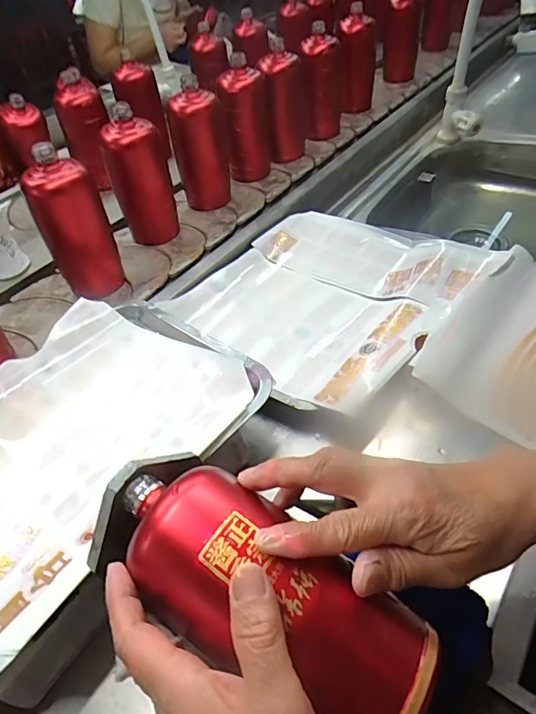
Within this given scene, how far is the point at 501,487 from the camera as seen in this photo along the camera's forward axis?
24.9 cm

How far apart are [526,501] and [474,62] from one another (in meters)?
1.326

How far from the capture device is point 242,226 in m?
0.706

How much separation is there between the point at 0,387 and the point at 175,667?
0.367 meters

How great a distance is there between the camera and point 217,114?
715mm

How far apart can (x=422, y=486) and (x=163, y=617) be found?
0.158 meters

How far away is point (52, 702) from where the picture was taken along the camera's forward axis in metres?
0.310

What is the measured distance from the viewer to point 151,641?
213 millimetres

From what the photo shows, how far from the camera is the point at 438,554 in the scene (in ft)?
0.745

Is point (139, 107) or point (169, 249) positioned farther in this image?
point (139, 107)

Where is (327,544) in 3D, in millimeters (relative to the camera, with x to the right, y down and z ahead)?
(29, 93, 223)

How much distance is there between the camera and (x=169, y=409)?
42.4 cm

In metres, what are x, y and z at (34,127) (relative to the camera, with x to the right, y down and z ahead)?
(-0.465, -0.457, 0.893)

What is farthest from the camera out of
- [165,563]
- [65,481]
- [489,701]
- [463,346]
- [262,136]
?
[262,136]

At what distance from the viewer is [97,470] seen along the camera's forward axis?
15.42 inches

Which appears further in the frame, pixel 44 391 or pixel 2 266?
pixel 2 266

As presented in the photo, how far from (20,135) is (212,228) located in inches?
19.63

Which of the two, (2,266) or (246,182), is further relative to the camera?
(246,182)

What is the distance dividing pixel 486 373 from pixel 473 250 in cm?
21.8

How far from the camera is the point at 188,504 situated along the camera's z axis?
0.261 m

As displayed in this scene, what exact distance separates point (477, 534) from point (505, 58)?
1.563 metres

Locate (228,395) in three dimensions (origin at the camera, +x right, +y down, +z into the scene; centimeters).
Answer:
(-3.7, 3.6, 41.9)

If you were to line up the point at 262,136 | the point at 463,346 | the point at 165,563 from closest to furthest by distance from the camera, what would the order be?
the point at 165,563
the point at 463,346
the point at 262,136
